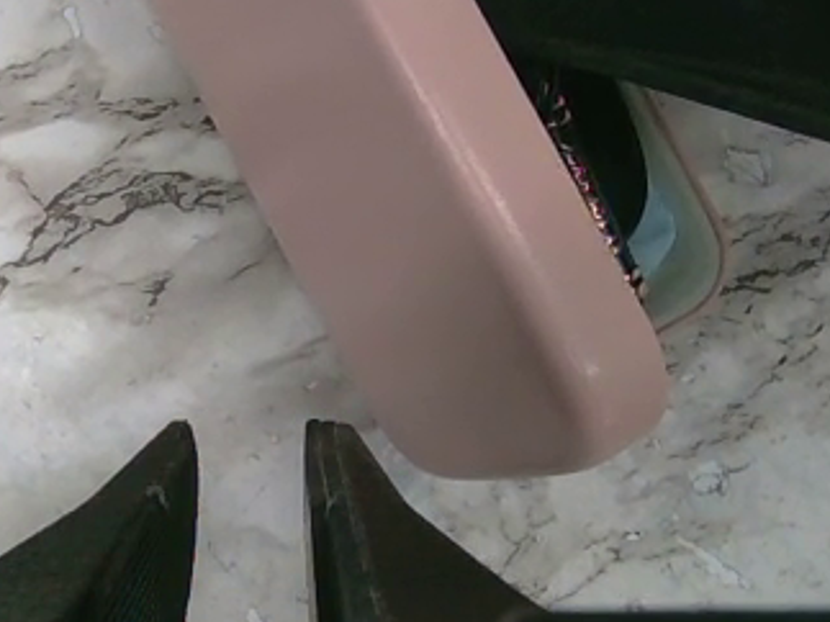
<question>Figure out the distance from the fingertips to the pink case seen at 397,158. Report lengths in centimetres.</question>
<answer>4.8 cm.</answer>
